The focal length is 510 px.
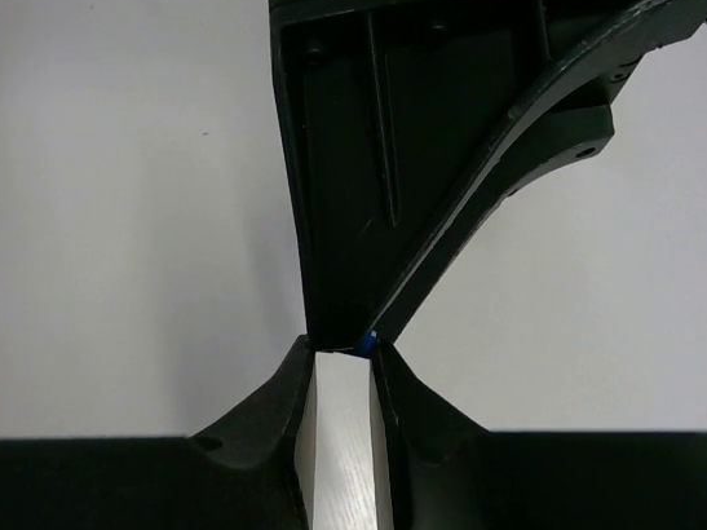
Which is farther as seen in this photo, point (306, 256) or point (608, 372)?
point (608, 372)

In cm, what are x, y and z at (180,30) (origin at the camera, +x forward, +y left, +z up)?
(40.6, 13.8, 18.7)

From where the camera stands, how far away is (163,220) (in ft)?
1.159

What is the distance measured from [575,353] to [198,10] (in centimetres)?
39.4

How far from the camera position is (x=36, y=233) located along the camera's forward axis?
340mm

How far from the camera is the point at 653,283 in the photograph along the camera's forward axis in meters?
0.378

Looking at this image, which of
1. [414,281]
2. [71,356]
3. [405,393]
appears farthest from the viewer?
[71,356]

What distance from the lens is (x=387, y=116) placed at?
0.403 feet

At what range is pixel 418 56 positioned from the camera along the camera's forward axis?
123mm

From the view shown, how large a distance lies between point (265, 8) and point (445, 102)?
1.179ft

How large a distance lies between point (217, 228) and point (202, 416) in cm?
12.7

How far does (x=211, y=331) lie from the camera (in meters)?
0.332

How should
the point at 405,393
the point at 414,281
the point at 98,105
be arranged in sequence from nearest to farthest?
the point at 405,393
the point at 414,281
the point at 98,105

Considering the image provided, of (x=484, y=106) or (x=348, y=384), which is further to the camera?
(x=348, y=384)

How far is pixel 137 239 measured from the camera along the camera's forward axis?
13.66 inches

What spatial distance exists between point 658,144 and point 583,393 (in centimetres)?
22.4

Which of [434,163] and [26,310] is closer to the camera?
[434,163]

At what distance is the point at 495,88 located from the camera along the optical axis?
0.396 feet

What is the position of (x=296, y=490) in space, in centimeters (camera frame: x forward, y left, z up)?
(7.0, 0.8, -3.2)

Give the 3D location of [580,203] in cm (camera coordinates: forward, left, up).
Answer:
(39.3, -17.6, 4.7)

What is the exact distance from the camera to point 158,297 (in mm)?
335

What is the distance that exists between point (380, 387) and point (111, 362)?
268 millimetres

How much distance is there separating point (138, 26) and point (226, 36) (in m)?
0.069
